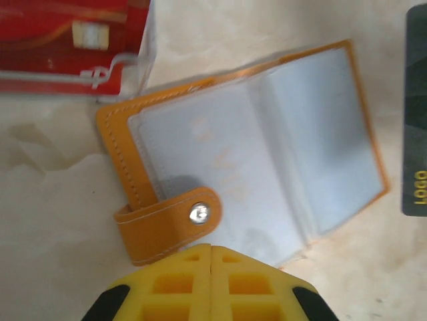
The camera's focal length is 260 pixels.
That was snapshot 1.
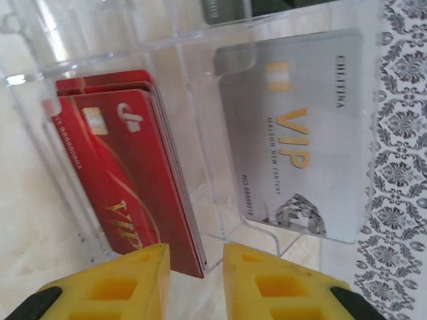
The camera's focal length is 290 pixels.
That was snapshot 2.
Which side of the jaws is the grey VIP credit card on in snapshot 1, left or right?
right
